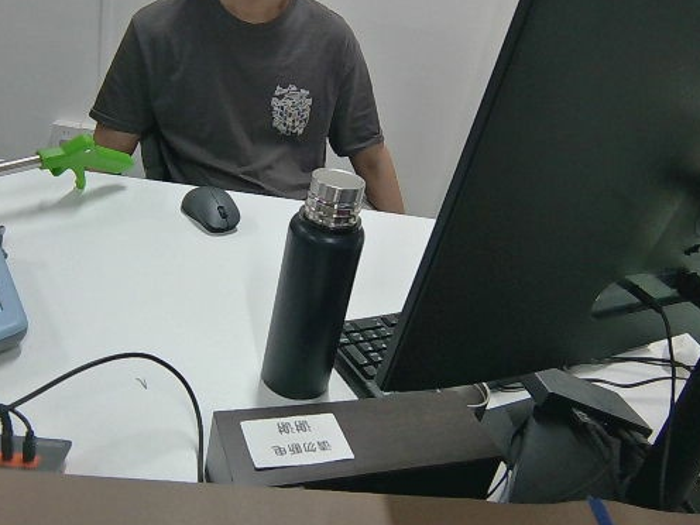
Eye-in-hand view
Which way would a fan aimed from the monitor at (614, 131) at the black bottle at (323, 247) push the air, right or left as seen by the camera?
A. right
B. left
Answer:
B
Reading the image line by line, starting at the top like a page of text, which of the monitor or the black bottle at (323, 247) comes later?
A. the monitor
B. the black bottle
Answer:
B
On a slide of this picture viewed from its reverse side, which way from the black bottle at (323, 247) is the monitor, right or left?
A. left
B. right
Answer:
A
